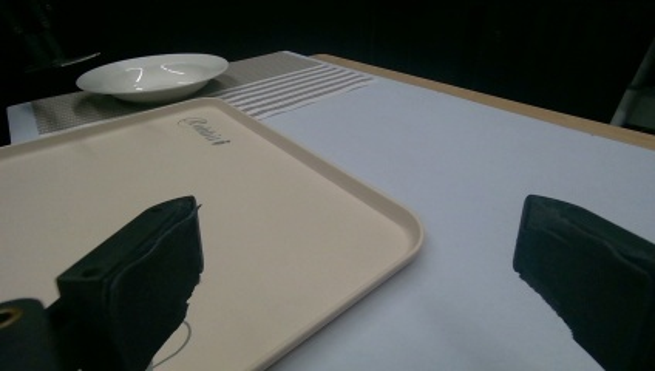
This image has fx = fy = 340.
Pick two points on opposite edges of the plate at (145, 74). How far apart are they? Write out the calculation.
Actual size ≈ 19.6 cm
Opposite edges: (78, 85), (221, 73)
Size in the image = √((221 - 78)² + (85 - 73)²) = 144 px
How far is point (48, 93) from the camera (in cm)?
55.5
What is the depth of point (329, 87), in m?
0.535
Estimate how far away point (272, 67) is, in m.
0.638
